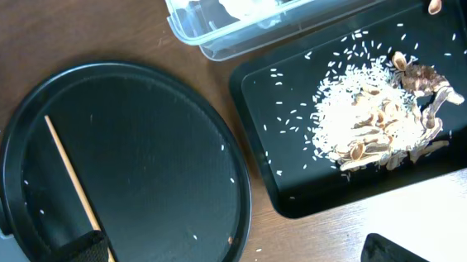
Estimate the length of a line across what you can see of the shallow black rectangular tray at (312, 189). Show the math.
True size ≈ 19.9 cm
Edges: (353, 15), (404, 185)
Apparent size = √((404 − 353)² + (185 − 15)²) = 177 px
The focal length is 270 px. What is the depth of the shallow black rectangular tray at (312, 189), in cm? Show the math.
Distance = focal length × true size ÷ apparent size = 270 × 19.9 ÷ 177 = 30.4 cm
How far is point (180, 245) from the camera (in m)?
0.369
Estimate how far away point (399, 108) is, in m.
0.304
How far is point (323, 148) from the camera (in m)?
0.326
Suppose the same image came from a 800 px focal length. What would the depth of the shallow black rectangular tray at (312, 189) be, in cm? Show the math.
Distance = focal length × true size ÷ apparent size = 800 × 19.9 ÷ 177 = 89.9 cm
